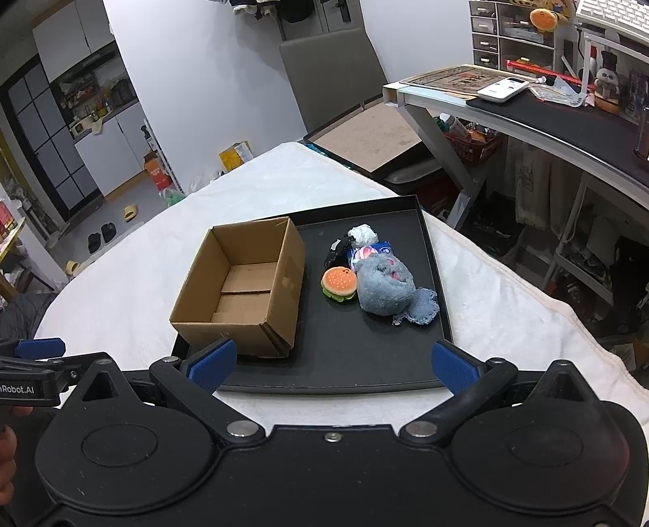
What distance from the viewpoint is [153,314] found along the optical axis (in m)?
0.522

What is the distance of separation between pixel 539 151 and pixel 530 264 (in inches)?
17.78

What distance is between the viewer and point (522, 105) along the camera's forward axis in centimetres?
32.6

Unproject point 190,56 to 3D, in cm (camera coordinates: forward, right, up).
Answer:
(121.7, -71.4, 109.7)

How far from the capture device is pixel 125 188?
7.612ft

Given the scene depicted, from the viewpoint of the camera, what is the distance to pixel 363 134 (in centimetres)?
81.2

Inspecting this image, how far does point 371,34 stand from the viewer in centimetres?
89.6

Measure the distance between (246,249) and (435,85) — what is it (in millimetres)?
426

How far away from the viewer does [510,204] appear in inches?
29.40

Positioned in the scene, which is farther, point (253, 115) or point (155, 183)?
point (155, 183)

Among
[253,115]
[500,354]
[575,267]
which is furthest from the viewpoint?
[253,115]

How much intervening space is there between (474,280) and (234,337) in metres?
0.339

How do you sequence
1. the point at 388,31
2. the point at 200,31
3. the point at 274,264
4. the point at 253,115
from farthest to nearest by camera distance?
the point at 253,115, the point at 200,31, the point at 388,31, the point at 274,264

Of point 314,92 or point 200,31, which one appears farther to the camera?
point 200,31

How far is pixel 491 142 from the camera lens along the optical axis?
1.984ft

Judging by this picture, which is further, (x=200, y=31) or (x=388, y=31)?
(x=200, y=31)

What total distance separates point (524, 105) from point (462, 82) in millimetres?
148

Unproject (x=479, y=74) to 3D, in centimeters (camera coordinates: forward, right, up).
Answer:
(46.8, 30.9, 38.4)

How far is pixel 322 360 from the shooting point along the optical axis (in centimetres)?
38.7

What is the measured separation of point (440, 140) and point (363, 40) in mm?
633

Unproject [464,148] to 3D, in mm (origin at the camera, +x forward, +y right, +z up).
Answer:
(621, 323, 268)

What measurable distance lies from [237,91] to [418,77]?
1.348 m

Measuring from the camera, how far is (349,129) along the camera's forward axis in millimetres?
848
